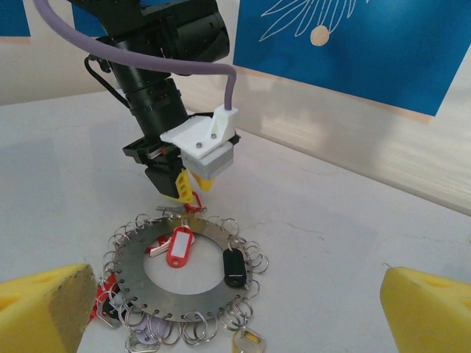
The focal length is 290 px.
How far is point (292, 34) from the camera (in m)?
0.563
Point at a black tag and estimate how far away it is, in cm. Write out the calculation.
Pixel: (234, 267)
Edges: (224, 269), (246, 268)
Apparent size = √((246 - 224)² + (269 - 268)²) = 22 px
Actual size ≈ 2.2 cm
Depth = focal length × actual size / apparent size = 290 × 2.2 / 22 = 29.0 cm
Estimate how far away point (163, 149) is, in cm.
30.7
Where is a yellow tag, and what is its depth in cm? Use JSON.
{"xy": [252, 337], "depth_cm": 24.3}
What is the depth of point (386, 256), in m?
0.353
